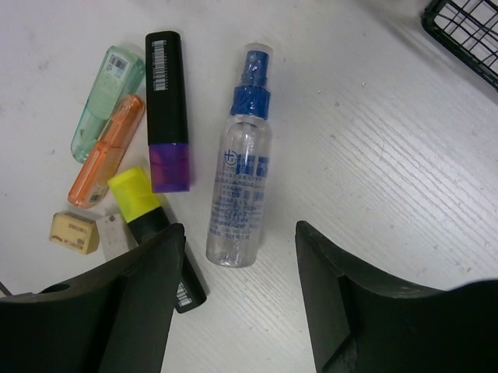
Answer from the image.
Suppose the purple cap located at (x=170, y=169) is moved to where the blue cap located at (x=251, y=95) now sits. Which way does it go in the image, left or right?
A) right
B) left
A
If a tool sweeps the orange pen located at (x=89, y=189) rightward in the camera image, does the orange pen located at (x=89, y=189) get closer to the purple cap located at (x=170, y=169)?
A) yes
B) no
A
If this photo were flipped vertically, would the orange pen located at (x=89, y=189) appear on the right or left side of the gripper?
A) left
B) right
A
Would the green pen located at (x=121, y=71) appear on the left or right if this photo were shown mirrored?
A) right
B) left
A
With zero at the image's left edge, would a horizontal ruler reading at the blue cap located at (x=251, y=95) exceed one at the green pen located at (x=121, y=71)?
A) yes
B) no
A
